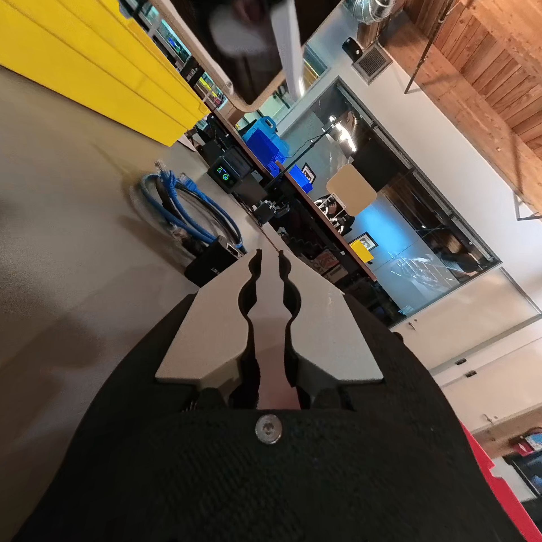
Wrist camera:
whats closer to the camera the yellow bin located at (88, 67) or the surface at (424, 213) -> the yellow bin located at (88, 67)
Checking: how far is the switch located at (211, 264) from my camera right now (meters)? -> 0.22 m
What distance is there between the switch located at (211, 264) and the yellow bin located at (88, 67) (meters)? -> 0.25 m
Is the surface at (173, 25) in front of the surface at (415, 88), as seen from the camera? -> yes
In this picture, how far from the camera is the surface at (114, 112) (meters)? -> 0.31 m
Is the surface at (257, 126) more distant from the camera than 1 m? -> yes
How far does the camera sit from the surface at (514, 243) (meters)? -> 3.24 m
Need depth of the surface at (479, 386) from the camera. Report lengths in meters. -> 3.63 m
